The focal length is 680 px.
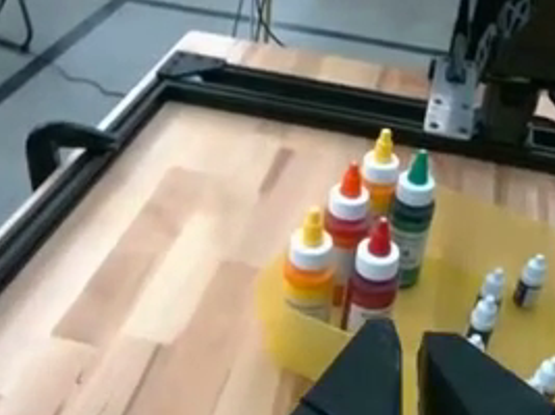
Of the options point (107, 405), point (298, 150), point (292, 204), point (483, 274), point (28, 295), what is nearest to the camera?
point (107, 405)

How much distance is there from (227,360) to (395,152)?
0.323 m

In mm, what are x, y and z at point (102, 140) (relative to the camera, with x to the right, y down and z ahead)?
(-157, -61, 639)

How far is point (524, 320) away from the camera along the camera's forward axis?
1.681 ft

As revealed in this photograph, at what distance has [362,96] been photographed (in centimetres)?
75.8

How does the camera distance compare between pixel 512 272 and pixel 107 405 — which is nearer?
pixel 107 405

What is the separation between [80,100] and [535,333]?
7.134ft

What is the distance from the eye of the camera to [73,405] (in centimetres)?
44.2

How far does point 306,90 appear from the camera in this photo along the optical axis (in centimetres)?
76.7

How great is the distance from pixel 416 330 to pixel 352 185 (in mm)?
126

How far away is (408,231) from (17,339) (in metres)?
0.289

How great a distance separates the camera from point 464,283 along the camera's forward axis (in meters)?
0.545

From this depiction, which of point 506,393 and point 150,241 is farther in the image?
point 150,241

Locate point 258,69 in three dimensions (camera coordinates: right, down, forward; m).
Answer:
(-0.019, -0.160, 0.797)

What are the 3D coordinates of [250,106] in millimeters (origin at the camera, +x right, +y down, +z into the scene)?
(-27, -108, 741)

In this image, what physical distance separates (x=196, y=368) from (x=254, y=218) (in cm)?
17.0

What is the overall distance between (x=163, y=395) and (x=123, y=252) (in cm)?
14.8

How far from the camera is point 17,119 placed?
92.01 inches

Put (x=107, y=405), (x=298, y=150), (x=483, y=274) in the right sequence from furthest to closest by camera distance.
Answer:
(x=298, y=150) → (x=483, y=274) → (x=107, y=405)

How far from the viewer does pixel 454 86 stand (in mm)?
769

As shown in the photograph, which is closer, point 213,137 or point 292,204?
point 292,204

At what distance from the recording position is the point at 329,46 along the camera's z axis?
2.830m

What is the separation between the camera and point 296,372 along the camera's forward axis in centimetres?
46.5
